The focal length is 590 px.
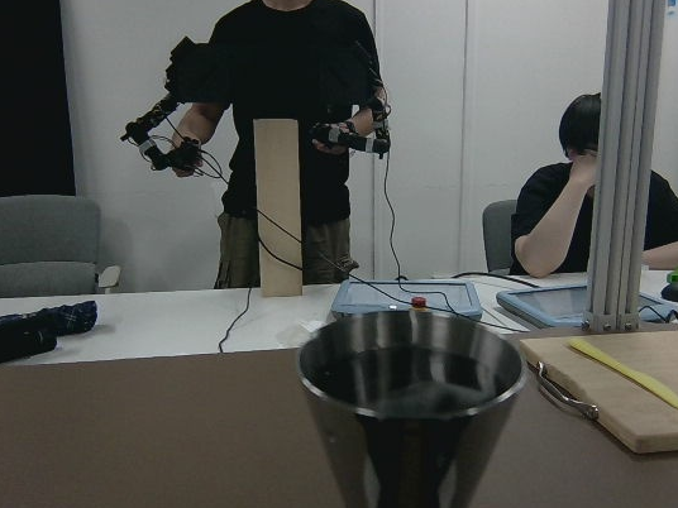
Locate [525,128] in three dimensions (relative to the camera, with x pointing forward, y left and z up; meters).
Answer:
(2.734, -0.876, 0.591)

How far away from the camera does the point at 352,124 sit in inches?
57.55

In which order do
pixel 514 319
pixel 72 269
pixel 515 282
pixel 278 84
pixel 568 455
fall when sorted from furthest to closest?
1. pixel 72 269
2. pixel 515 282
3. pixel 278 84
4. pixel 514 319
5. pixel 568 455

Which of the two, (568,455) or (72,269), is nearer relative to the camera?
(568,455)

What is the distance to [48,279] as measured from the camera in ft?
7.005

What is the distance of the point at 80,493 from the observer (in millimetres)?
447

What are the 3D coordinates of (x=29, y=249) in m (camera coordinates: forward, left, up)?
(2.202, 1.137, 0.016)

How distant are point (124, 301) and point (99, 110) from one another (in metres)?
1.400

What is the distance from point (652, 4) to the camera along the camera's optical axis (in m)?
0.705

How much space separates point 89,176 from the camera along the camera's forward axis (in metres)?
2.465

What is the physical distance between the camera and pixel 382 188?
266.9cm

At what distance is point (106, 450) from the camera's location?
507mm

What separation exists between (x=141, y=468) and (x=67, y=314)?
0.690m

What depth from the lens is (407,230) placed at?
2741 mm

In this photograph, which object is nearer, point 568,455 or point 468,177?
point 568,455

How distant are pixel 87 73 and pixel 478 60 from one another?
1.658 metres

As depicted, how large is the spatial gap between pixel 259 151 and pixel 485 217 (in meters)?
1.022

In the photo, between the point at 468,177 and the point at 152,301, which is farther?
the point at 468,177

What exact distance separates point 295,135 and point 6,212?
1.413 metres

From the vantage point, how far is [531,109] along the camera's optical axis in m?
2.723

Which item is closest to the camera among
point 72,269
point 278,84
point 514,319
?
point 514,319

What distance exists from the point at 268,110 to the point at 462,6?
1671mm

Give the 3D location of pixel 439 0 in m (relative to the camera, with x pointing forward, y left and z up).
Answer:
(2.542, -0.437, 1.103)
